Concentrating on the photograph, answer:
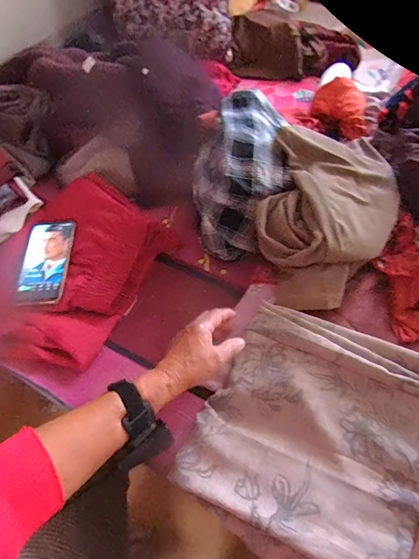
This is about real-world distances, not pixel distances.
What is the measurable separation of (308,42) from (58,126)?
76.5 cm

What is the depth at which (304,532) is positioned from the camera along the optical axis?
1.315 feet

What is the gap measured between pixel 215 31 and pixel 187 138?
0.436 meters

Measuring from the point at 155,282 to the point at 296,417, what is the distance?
1.012ft

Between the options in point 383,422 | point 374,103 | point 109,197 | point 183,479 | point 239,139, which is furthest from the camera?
point 374,103

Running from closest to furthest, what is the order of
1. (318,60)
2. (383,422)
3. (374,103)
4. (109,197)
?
(383,422) → (109,197) → (374,103) → (318,60)

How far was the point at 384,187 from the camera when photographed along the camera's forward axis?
0.605m

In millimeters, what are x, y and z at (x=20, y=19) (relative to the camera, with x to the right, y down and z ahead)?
(-479, -657, 918)

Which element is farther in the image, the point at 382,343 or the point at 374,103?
the point at 374,103

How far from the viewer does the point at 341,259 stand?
0.532m

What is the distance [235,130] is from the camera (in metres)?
0.617

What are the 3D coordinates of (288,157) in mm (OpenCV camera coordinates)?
(135, -208, 621)

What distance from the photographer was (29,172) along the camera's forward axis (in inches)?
27.60

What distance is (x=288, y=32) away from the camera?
3.347ft

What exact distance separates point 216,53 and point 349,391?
907 millimetres

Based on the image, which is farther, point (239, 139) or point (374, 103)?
point (374, 103)

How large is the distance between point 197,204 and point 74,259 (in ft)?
0.751

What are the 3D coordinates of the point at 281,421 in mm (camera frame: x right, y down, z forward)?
(92, 182, 463)

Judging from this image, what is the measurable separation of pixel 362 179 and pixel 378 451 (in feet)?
1.361

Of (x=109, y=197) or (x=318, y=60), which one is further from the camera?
(x=318, y=60)

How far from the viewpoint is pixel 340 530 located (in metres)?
0.405

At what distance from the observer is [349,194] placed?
0.580 meters

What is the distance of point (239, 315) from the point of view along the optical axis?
1.911 feet
